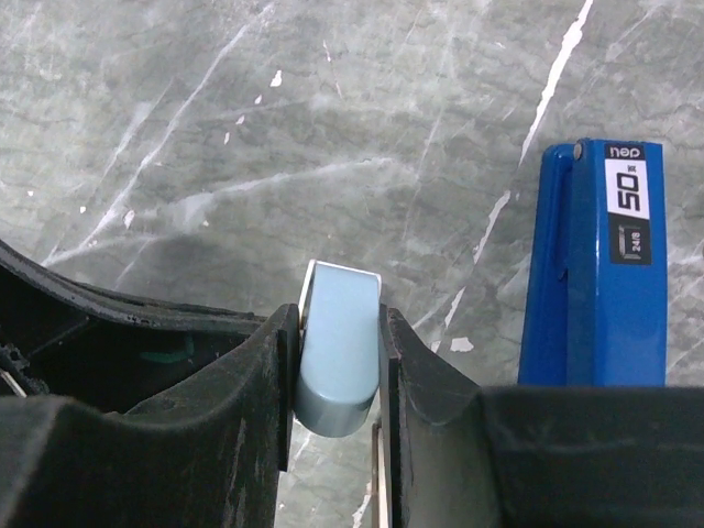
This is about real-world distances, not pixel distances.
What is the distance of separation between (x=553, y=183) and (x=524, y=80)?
0.04 metres

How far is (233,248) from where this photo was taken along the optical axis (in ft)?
0.64

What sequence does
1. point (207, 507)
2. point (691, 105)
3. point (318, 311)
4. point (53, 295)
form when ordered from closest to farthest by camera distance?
point (207, 507)
point (53, 295)
point (318, 311)
point (691, 105)

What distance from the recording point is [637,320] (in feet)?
0.47

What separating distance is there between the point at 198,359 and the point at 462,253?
0.11 metres

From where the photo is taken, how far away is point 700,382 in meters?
0.19

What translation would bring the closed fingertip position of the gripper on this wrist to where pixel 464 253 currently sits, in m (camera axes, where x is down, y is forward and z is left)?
(-0.022, 0.040, -0.048)

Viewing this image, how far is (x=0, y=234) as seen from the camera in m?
0.20

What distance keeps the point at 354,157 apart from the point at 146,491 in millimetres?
153

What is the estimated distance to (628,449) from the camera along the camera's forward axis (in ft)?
0.10

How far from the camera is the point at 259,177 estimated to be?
19.2cm

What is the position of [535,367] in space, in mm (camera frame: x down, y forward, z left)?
(40, 184, -71)

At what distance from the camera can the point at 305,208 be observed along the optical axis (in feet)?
0.63

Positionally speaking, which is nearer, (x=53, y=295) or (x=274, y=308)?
(x=53, y=295)

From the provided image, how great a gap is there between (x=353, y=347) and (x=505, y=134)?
0.348 ft

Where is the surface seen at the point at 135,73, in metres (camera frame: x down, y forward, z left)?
(-0.077, 0.192, 0.087)

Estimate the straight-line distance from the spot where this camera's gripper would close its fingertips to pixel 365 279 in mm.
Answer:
17

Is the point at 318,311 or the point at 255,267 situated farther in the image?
the point at 255,267

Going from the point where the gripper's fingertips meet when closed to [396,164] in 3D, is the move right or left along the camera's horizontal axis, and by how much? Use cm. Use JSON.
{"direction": "right", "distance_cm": 2.1}

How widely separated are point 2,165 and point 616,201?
235mm

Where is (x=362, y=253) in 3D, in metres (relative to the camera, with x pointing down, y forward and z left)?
(-0.004, 0.192, -0.004)

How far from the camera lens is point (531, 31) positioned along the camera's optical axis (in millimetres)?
182

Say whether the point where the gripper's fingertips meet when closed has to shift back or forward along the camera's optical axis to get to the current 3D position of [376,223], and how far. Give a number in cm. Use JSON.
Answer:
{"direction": "forward", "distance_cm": 4.1}

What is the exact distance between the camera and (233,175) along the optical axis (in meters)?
0.19

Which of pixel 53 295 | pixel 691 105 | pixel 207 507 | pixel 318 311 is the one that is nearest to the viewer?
pixel 207 507

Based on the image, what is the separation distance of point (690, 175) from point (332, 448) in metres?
0.18

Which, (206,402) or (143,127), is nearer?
(206,402)
